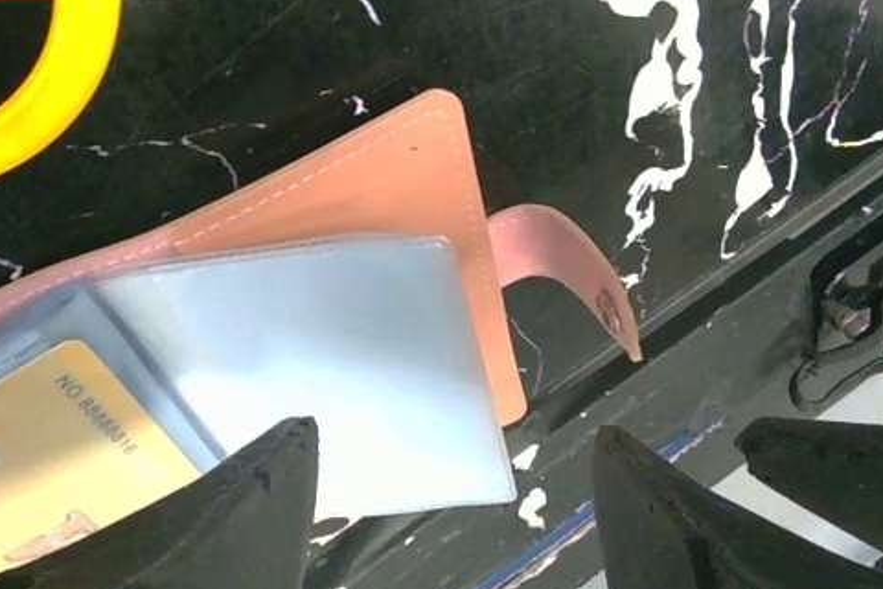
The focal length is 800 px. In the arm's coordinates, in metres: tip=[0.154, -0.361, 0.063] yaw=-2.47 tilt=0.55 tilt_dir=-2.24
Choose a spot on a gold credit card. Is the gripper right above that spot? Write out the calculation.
Gold credit card: pixel (45, 457)
Where the gripper would land: (410, 387)
Offset right in the picture ≈ -0.066 m
Offset up in the picture ≈ 0.002 m
Picture right, in the arm's axes = (cos(yaw), sin(yaw)) = (cos(-2.47), sin(-2.47)) = (-0.783, -0.622)
Picture up, in the arm's axes = (-sin(yaw), cos(yaw)) = (0.622, -0.783)
Move = offset right × picture right + offset up × picture up = -0.066 × (-0.783, -0.622) + 0.002 × (0.622, -0.783) = (0.053, 0.039) m
New position = tip + move = (0.154, -0.361) + (0.053, 0.039) = (0.207, -0.322) m
Length of the move = √(0.053² + 0.039²) = 0.066 m
Lined up (within 0.02 m)? 0.066 ≥ 0.02, so no
